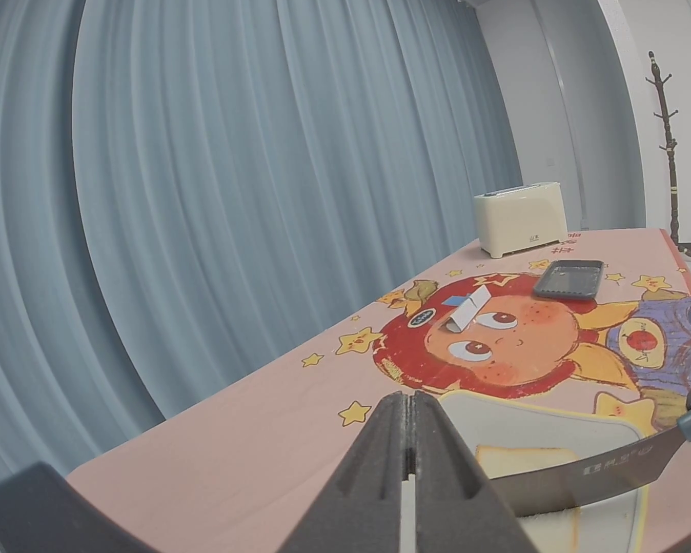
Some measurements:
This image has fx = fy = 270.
**Please tell me the depth of the spot at <398, 27> as seen from the camera.**
48.0 inches from the camera.

**does the spot at <265, 459> sit closer to the lens than the spot at <295, 146> does**
Yes.

**Need depth of the spot at <365, 111> from the camera.**
The depth is 45.6 inches.

**What's the range from the camera to the spot at <602, 439>?**
It's 5.0 inches away.

